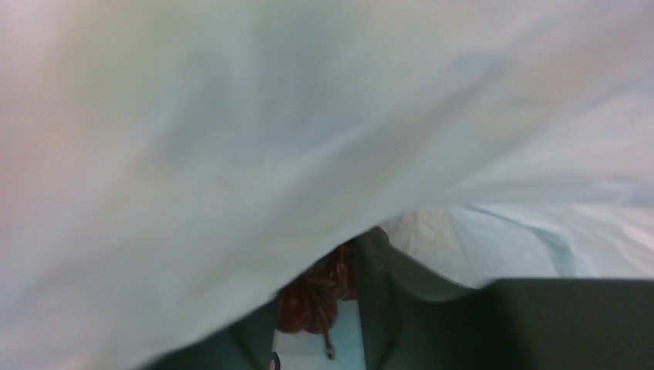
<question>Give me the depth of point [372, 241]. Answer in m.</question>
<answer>0.114 metres.</answer>
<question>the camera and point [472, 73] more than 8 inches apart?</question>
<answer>No.</answer>
